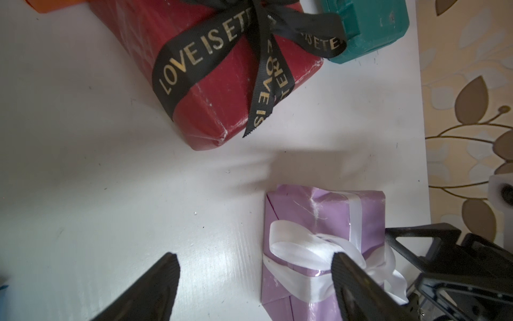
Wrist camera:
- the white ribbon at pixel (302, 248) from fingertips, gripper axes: right by 1.4 in, down by 1.3 in, forward by 1.3 in
